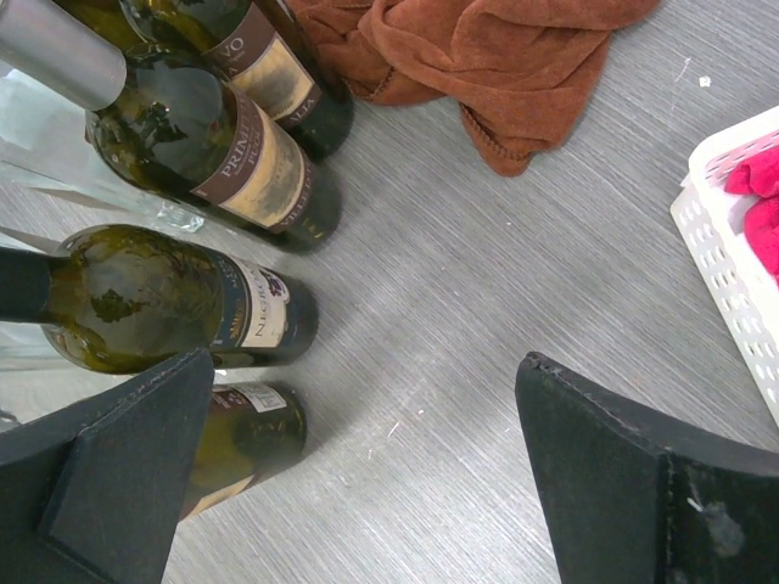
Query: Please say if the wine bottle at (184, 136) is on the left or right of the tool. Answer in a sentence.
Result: To grasp the wine bottle at (184, 136), the jaws have to slide left.
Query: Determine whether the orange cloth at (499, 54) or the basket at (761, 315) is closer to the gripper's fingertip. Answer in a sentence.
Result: Between the orange cloth at (499, 54) and the basket at (761, 315), my fingertips are closest to the basket.
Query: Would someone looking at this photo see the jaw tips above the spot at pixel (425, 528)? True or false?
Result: True.
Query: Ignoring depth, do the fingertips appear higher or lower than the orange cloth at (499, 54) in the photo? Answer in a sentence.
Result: In the photo, the fingertips appear lower than the orange cloth at (499, 54).
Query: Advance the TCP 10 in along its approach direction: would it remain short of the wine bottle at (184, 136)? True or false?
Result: false
